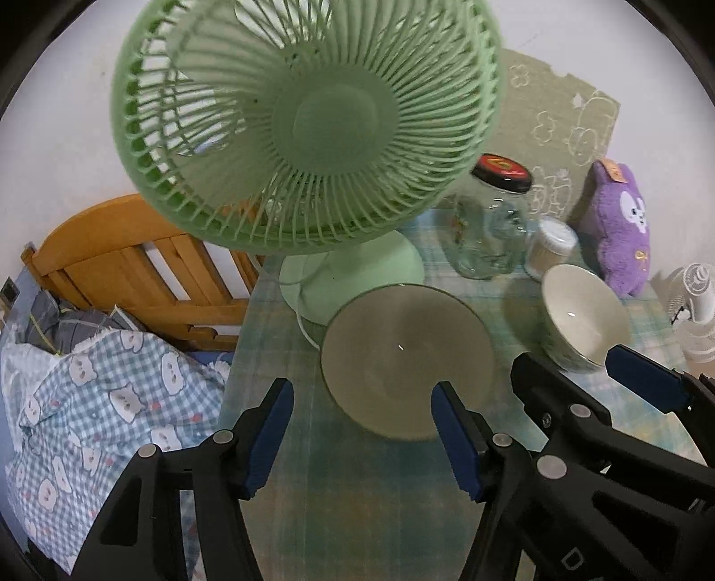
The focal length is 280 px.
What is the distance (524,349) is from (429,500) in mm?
186

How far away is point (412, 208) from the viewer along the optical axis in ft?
0.50

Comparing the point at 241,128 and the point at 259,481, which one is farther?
the point at 241,128

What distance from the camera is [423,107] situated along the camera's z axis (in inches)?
3.67

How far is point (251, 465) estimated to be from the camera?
0.06 metres

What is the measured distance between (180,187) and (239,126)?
0.06 m

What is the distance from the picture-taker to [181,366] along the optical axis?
50.5 cm

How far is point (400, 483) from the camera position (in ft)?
0.63

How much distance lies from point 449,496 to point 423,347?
0.13m

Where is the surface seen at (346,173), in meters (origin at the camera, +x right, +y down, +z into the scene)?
(-0.006, -0.063, 0.114)

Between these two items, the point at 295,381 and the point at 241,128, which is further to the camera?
the point at 295,381

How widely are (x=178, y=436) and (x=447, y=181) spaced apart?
58.2 centimetres

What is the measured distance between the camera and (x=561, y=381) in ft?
0.23

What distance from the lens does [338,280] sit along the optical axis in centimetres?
29.9

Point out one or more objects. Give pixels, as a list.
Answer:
- green desk fan [309,121]

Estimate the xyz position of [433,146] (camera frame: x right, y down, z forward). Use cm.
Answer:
(3.6, -8.1, 11.4)

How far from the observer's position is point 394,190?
0.435 ft

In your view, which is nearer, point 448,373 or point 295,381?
point 448,373
